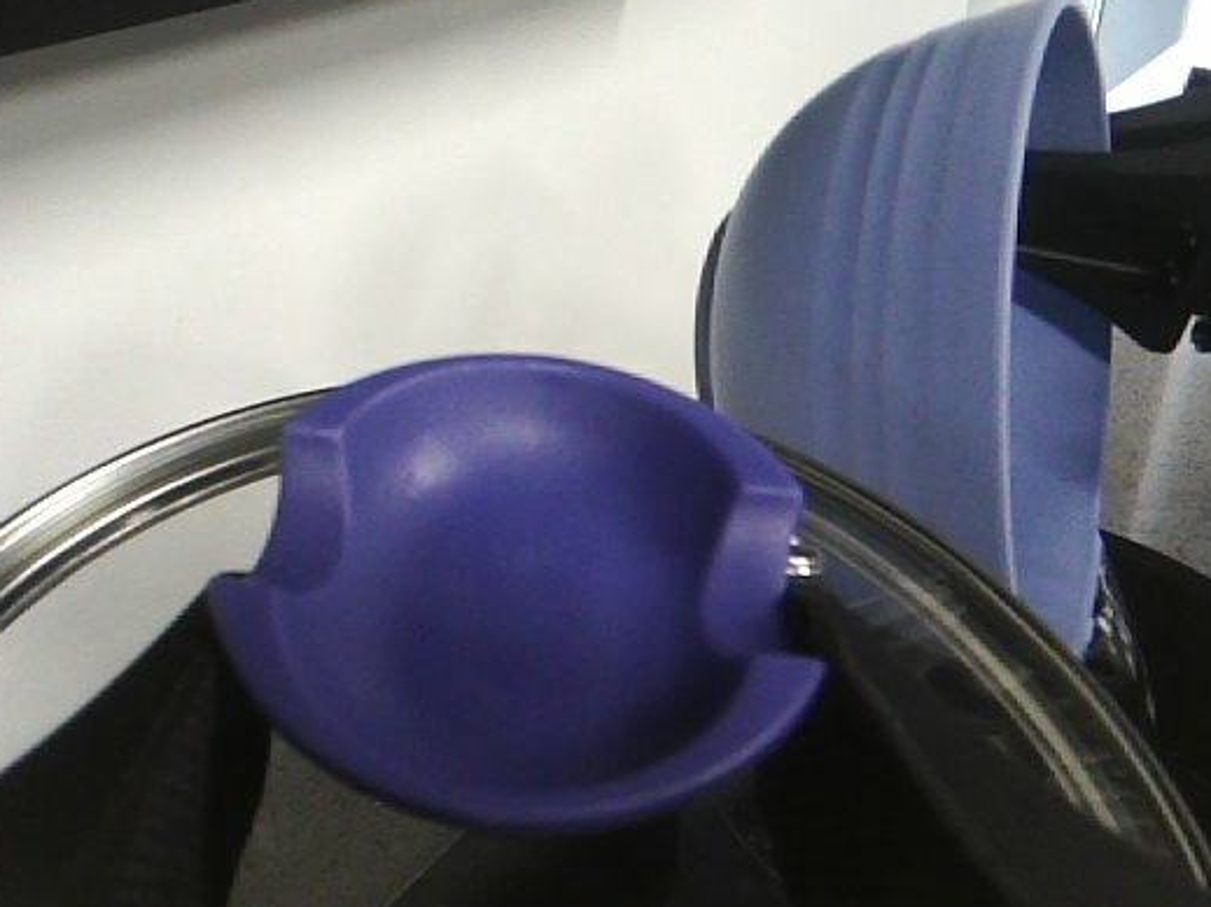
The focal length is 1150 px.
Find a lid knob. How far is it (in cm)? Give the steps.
Position in the image: (526, 605)
Opposite edges: (221, 634), (790, 556)
Span in the image = sqrt((790 - 221)^2 + (634 - 556)^2) = 574 px
Physical span ≈ 5.5 cm
Depth = focal length * physical span / span in the image = 1150 * 5.5 / 574 = 11.0 cm
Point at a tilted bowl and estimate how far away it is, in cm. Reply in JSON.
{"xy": [899, 290], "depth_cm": 21.5}
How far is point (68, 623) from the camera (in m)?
0.385
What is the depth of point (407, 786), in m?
0.091
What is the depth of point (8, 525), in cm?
17.2
